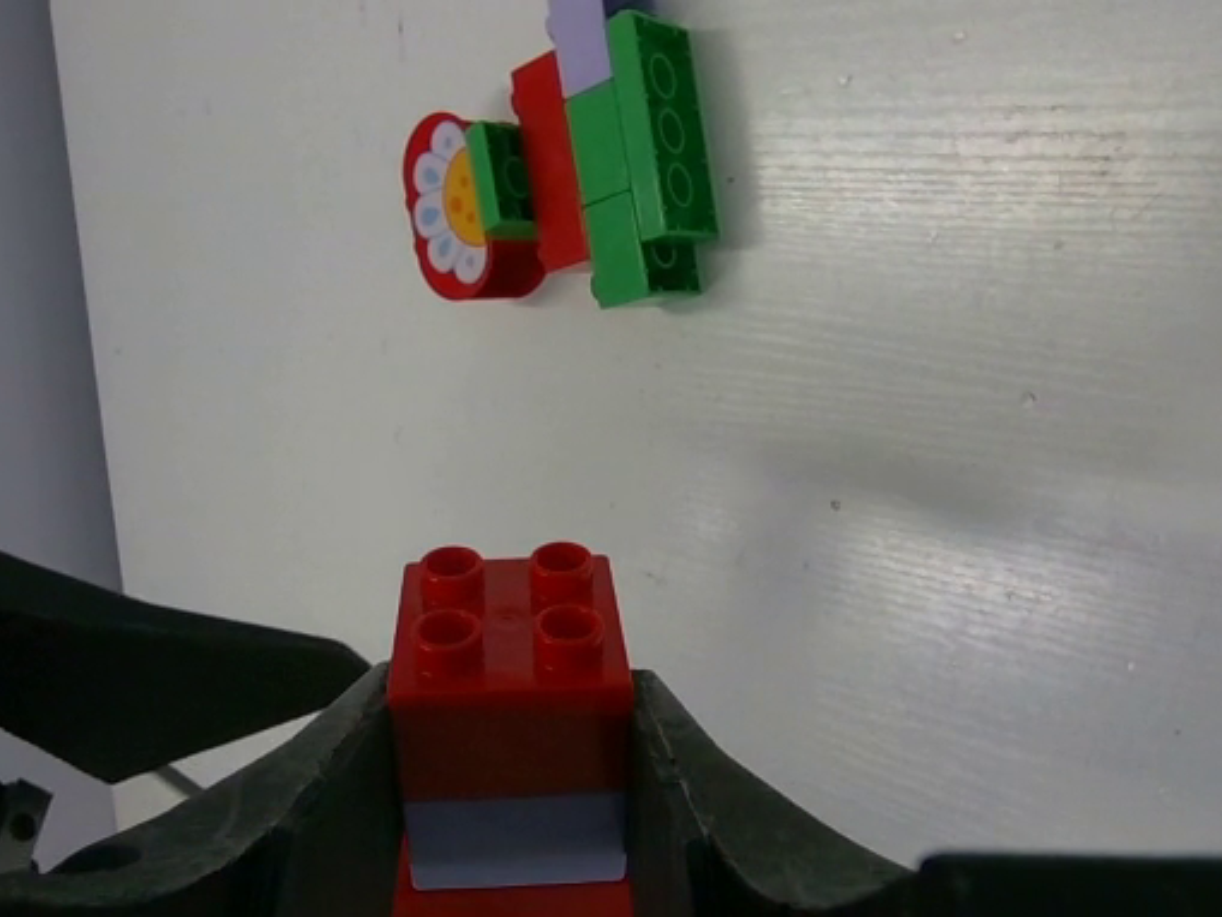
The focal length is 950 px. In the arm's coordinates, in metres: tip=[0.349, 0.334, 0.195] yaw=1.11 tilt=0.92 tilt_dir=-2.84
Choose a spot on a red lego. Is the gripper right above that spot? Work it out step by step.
Red lego: pixel (510, 678)
Where the gripper would land: (937, 521)
Error right in the image ≈ 0.015 m, ignoring height (the point only appears left of the landing spot because of the viewpoint)
Error up in the image ≈ 0.011 m, ignoring height (the point only appears below the landing spot because of the viewpoint)
Image right, in the arm's axes = (cos(yaw), sin(yaw)) = (cos(1.11), sin(1.11)) = (0.445, 0.896)
Image up, in the arm's axes = (-sin(yaw), cos(yaw)) = (-0.896, 0.445)
Move = error right × image right + error up × image up = 0.015 × (0.445, 0.896) + 0.011 × (-0.896, 0.445) = (-0.003, 0.018) m
New position = tip + move = (0.349, 0.334) + (-0.003, 0.018) = (0.346, 0.352) m
Distance to move = √((-0.003)² + 0.018²) = 0.018 m
Lined up (within 0.02 m)? 0.018 < 0.02, so yes
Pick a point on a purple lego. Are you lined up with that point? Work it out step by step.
Purple lego: pixel (577, 73)
Where the gripper would land: (937, 521)
Error right in the image ≈ -0.102 m
Error up in the image ≈ 0.127 m
Image right, in the arm's axes = (cos(yaw), sin(yaw)) = (cos(1.11), sin(1.11)) = (0.445, 0.896)
Image up, in the arm's axes = (-sin(yaw), cos(yaw)) = (-0.896, 0.445)
Move = error right × image right + error up × image up = -0.102 × (0.445, 0.896) + 0.127 × (-0.896, 0.445) = (-0.159, -0.035) m
New position = tip + move = (0.349, 0.334) + (-0.159, -0.035) = (0.190, 0.299) m
Distance to move = √((-0.159)² + (-0.035)²) = 0.163 m
Lined up (within 0.02 m)? 0.163 ≥ 0.02, so no
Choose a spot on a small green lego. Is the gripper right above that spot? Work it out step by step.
Small green lego: pixel (498, 166)
Where the gripper would land: (937, 521)
Error right in the image ≈ -0.129 m
Error up in the image ≈ 0.103 m
Image right, in the arm's axes = (cos(yaw), sin(yaw)) = (cos(1.11), sin(1.11)) = (0.445, 0.896)
Image up, in the arm's axes = (-sin(yaw), cos(yaw)) = (-0.896, 0.445)
Move = error right × image right + error up × image up = -0.129 × (0.445, 0.896) + 0.103 × (-0.896, 0.445) = (-0.150, -0.070) m
New position = tip + move = (0.349, 0.334) + (-0.150, -0.070) = (0.199, 0.264) m
Distance to move = √((-0.150)² + (-0.070)²) = 0.166 m
Lined up (within 0.02 m)? 0.166 ≥ 0.02, so no
